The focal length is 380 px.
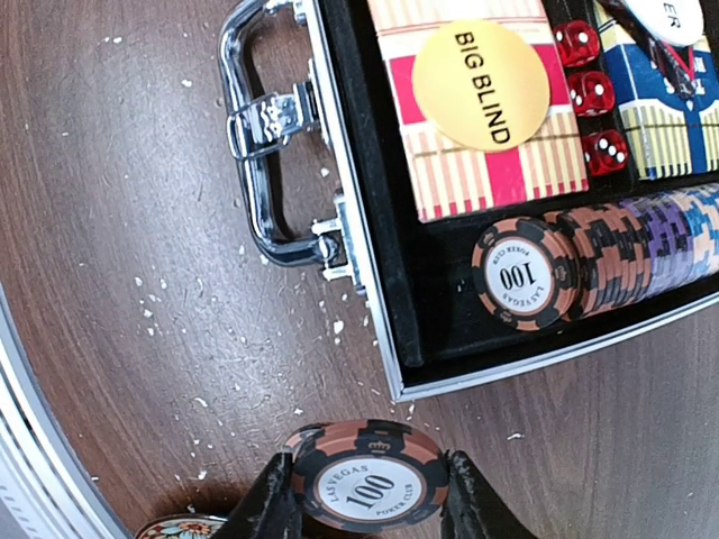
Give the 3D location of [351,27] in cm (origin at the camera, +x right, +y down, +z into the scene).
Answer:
(-0.4, -7.4, 10.1)

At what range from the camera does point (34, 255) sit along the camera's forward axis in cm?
14.7

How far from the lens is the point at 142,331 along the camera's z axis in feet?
0.505

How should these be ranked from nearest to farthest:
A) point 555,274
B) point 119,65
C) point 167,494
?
1. point 555,274
2. point 119,65
3. point 167,494

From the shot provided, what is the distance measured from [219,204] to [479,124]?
0.336 ft

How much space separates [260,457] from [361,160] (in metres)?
0.144

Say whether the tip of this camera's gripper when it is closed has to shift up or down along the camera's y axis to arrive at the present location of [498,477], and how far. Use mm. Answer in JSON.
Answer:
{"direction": "down", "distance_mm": 54}

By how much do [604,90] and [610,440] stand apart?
177 millimetres

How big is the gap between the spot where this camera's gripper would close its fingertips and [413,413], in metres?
0.072

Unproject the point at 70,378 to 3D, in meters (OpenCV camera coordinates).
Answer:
(-0.161, 0.061, 0.158)

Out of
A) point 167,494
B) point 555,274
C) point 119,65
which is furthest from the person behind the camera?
point 167,494

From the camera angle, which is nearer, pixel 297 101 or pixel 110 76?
pixel 297 101

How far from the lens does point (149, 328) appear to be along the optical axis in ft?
0.504

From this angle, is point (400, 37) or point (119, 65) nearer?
point (400, 37)

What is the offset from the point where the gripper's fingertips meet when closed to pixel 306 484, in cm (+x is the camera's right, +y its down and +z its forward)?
(-1.7, 0.2, -0.5)

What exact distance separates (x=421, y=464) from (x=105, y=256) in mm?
158

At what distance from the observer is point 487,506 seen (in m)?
0.064

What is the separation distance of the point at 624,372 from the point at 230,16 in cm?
24.0

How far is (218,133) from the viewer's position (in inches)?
5.52

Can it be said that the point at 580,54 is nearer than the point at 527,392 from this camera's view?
Yes

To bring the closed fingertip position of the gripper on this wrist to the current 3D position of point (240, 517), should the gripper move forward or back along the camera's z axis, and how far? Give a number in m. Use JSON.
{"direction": "back", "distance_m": 0.031}

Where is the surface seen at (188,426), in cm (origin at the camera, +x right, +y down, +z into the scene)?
(-8.6, 7.8, 16.2)

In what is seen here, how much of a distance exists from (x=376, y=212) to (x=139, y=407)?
0.504 ft

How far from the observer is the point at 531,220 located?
0.115 metres

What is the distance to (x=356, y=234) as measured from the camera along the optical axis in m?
0.113

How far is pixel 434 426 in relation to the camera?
0.161m

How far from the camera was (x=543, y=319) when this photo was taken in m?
0.119
